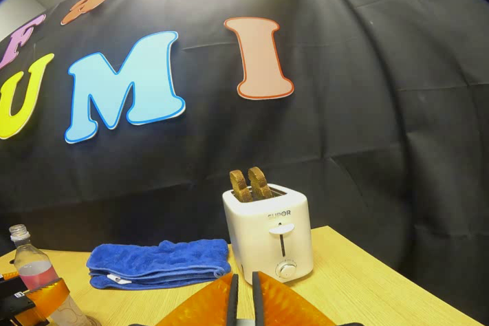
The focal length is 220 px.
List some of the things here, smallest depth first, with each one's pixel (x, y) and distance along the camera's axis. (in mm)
white toaster: [272, 236], 308 mm
blue towel: [168, 264], 389 mm
colorful letter cutout: [146, 69], 464 mm
colorful letter cutout: [263, 78], 533 mm

